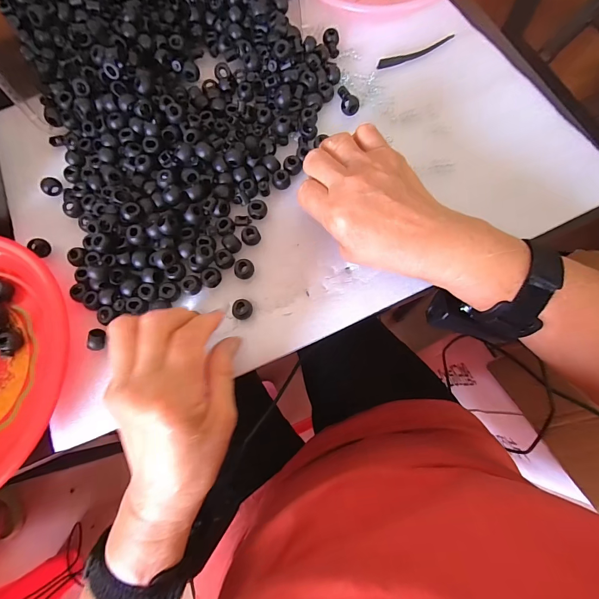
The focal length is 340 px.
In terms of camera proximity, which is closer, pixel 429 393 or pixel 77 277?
pixel 77 277

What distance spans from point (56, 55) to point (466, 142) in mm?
412

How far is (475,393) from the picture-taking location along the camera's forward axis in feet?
2.272

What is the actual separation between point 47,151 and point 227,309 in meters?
0.265

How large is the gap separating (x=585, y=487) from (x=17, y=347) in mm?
668

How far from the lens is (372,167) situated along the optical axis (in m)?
0.243

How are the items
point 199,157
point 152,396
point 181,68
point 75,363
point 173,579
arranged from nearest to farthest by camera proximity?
1. point 152,396
2. point 173,579
3. point 75,363
4. point 199,157
5. point 181,68

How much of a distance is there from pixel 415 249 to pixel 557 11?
0.875 metres

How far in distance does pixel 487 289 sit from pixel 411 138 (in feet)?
0.578

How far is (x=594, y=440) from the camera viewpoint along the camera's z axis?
39.9cm

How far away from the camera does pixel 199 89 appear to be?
34.2cm

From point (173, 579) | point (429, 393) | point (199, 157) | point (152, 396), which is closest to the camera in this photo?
point (152, 396)

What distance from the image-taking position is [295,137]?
13.12 inches

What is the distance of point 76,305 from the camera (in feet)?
0.947

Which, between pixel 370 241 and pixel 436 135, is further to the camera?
pixel 436 135

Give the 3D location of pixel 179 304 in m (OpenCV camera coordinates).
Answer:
(-0.106, 0.005, 0.297)

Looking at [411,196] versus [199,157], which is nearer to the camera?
[411,196]

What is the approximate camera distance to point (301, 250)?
30.6 centimetres

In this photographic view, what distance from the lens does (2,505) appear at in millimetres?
910

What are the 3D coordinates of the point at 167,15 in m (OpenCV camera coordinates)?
(-0.142, -0.306, 0.363)

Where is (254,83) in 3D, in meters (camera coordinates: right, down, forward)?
(-0.047, -0.223, 0.349)

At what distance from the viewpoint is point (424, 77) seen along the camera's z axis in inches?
13.52

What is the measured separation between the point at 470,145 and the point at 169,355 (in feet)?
1.063
